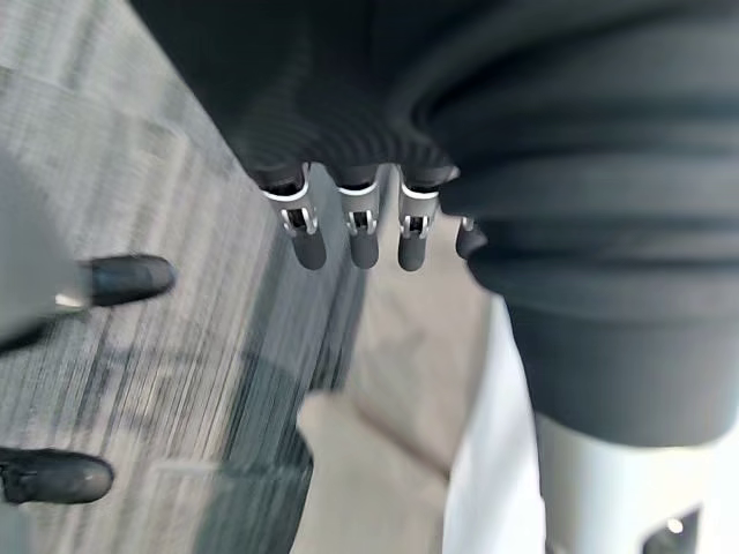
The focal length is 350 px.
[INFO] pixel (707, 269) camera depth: 2.0 inches
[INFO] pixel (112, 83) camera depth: 19.3 inches
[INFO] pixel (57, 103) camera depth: 18.4 inches
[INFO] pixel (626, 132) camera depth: 1.8 inches
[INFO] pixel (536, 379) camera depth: 3.0 inches
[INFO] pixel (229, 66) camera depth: 2.5 inches
